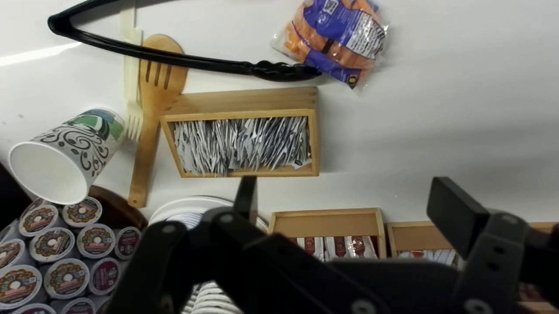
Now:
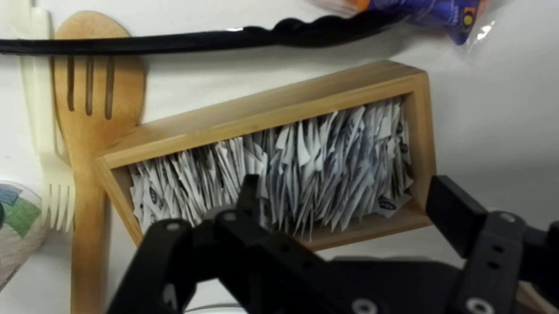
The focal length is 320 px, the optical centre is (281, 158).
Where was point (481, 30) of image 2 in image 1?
[364, 84]
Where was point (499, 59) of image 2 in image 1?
[378, 98]
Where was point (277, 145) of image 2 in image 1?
[245, 126]
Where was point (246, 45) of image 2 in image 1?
[238, 72]
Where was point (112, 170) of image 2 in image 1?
[167, 122]
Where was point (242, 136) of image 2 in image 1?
[228, 119]
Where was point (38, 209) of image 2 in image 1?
[122, 127]
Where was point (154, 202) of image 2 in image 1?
[184, 139]
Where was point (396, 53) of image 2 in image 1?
[322, 84]
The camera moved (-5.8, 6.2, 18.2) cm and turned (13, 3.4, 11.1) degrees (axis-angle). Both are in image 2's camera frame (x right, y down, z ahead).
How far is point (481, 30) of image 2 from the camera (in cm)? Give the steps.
In image 1: (364, 84)
Lens distortion: small
With the camera's turn undone = (364, 84) rotated by (-13, -3.4, -11.1) degrees = (334, 146)
Parallax in x = 334 − 481 = -147 px
Pixels from centre = 334 − 281 = 53 px
Depth = (focal length × move right − pixels from centre × move ahead) ÷ parallax = (320 × (-5.8) − 53 × 18.2) ÷ (-147) = (-1856 − 964.6) ÷ (-147) = -2820.6 ÷ (-147) = 19.2 cm
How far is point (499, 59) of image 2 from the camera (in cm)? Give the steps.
In image 1: (378, 98)
Lens distortion: small
With the camera's turn undone = (378, 98) rotated by (-13, -3.4, -11.1) degrees = (350, 156)
Parallax in x = 350 − 499 = -149 px
Pixels from centre = 350 − 281 = 69 px
Depth = (focal length × move right − pixels from centre × move ahead) ÷ parallax = (320 × (-5.8) − 69 × 18.2) ÷ (-149) = (-1856 − 1255.8) ÷ (-149) = -3111.8 ÷ (-149) = 20.9 cm
